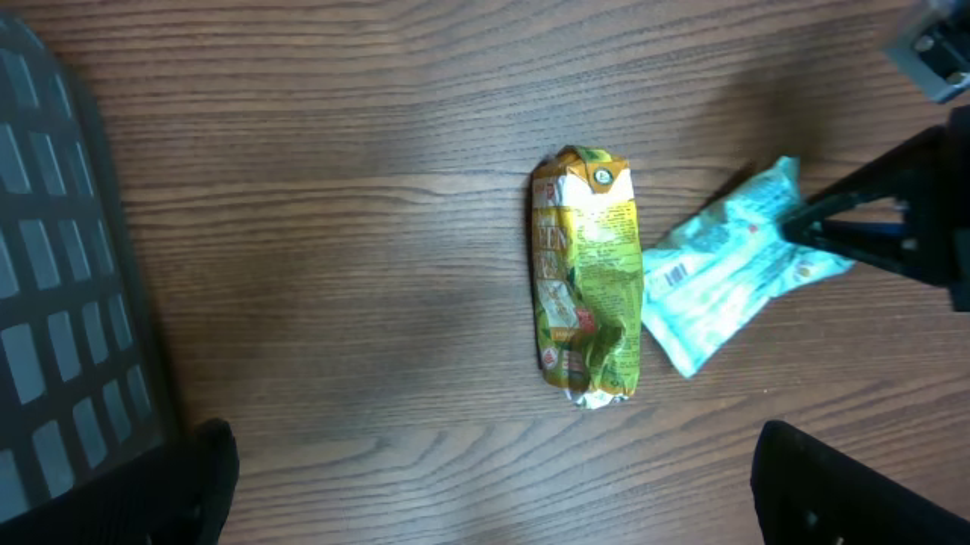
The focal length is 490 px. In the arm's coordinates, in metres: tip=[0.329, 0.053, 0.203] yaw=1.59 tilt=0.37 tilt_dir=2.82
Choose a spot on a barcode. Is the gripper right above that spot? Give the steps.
Barcode: pixel (675, 274)
Going straight down, the gripper lands at: (442, 290)
Error right in the image ≈ 0.139 m
Error up in the image ≈ 0.011 m
Image right, in the arm's axes = (cos(yaw), sin(yaw)) = (cos(1.59), sin(1.59)) = (-0.019, 1.000)
Image up, in the arm's axes = (-sin(yaw), cos(yaw)) = (-1.000, -0.019)
Move = error right × image right + error up × image up = 0.139 × (-0.019, 1.000) + 0.011 × (-1.000, -0.019) = (-0.014, 0.139) m
Goal = tip + move = (0.329, 0.053) + (-0.014, 0.139) = (0.315, 0.192) m
Length of the move = √((-0.014)² + 0.139²) = 0.140 m
Lined up (within 0.02 m)? 0.140 ≥ 0.02, so no
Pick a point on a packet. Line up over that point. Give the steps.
Packet: pixel (587, 264)
Going straight down, the gripper lands at: (442, 290)
Error right in the image ≈ 0.074 m
Error up in the image ≈ 0.021 m
Image right, in the arm's axes = (cos(yaw), sin(yaw)) = (cos(1.59), sin(1.59)) = (-0.019, 1.000)
Image up, in the arm's axes = (-sin(yaw), cos(yaw)) = (-1.000, -0.019)
Move = error right × image right + error up × image up = 0.074 × (-0.019, 1.000) + 0.021 × (-1.000, -0.019) = (-0.022, 0.074) m
Goal = tip + move = (0.329, 0.053) + (-0.022, 0.074) = (0.307, 0.127) m
Length of the move = √((-0.022)² + 0.074²) = 0.077 m
Lined up before moving (within 0.02 m)? 0.077 ≥ 0.02, so no
